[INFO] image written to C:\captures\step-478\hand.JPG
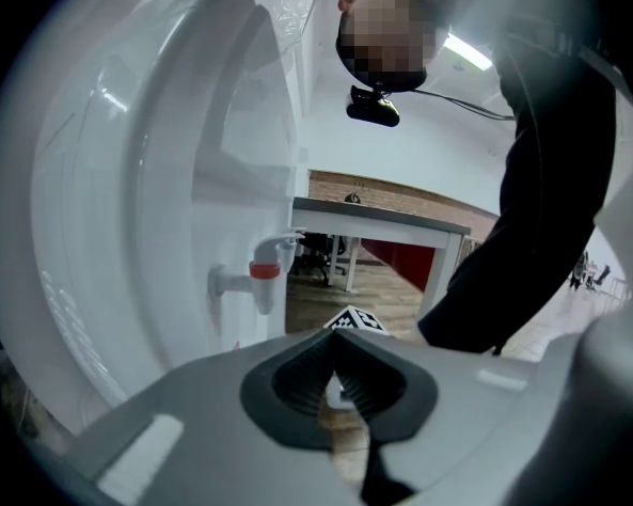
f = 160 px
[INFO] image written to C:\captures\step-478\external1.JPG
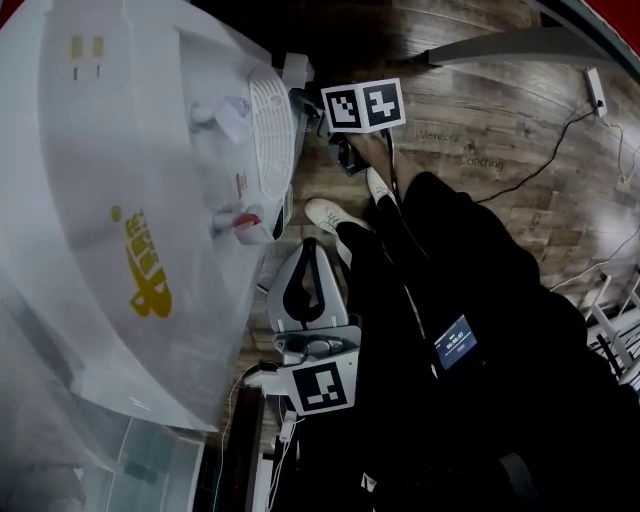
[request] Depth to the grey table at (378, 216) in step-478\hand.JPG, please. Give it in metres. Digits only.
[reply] 0.32
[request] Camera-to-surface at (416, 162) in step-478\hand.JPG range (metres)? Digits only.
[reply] 1.94
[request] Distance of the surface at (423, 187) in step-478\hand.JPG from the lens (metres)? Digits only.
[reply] 2.05
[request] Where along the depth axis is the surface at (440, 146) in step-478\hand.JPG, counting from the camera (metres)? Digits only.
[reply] 1.84
